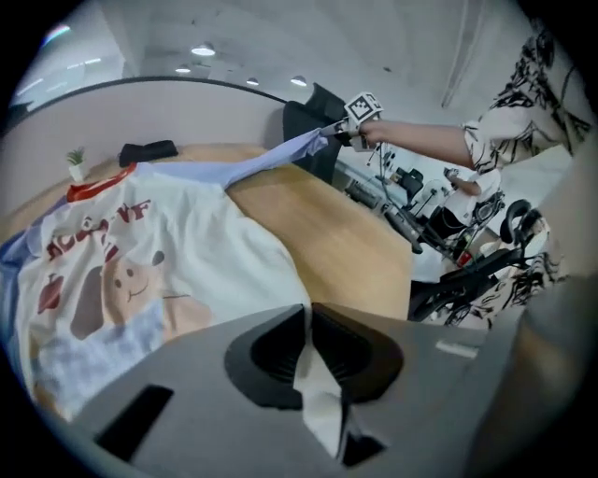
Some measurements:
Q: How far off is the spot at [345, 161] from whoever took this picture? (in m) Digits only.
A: 1.138
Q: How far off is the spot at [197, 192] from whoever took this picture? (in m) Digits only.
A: 0.209
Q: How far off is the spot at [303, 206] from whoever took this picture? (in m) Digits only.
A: 0.312
